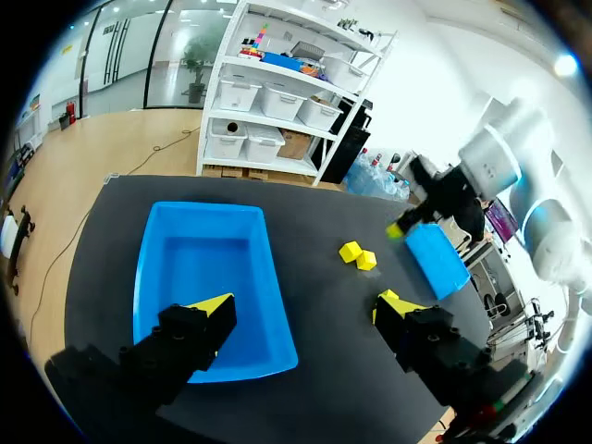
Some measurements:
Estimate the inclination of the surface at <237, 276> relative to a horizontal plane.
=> 0 degrees
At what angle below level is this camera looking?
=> 42 degrees
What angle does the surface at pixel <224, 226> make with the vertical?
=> 2 degrees
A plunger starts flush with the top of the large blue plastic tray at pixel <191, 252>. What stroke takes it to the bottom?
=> 6.8 cm
